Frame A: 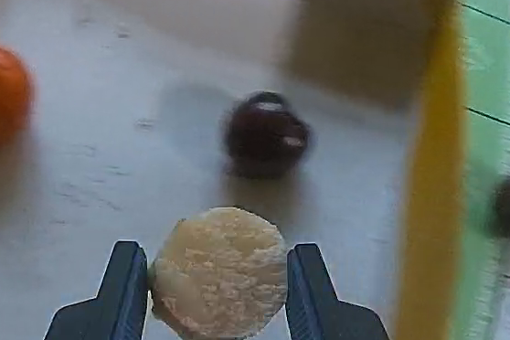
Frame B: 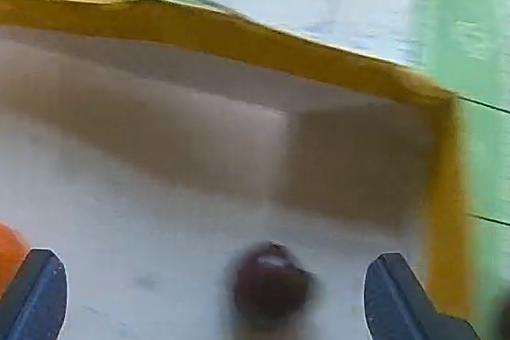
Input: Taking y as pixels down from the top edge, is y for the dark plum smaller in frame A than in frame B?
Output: yes
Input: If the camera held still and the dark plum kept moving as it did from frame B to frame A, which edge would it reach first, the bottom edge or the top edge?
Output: the top edge
